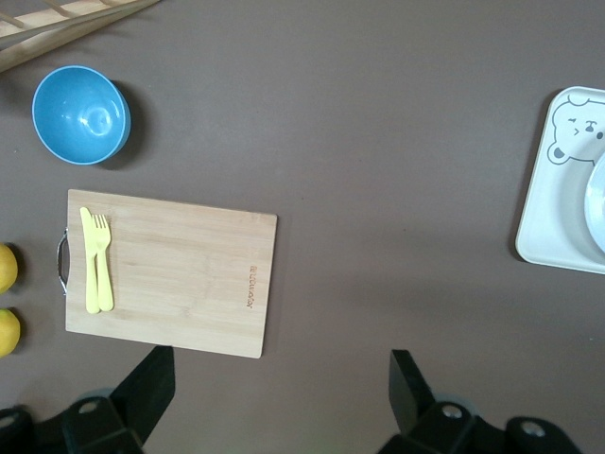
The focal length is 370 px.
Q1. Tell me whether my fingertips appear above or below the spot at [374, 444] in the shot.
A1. In the shot, the fingertips are above the spot at [374, 444].

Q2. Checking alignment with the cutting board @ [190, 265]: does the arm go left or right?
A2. The cutting board @ [190, 265]? left.

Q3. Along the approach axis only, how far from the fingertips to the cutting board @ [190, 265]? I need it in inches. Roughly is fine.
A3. The cutting board @ [190, 265]: 16 inches.

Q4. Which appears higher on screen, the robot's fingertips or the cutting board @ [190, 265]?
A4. The cutting board @ [190, 265] is higher in the picture.

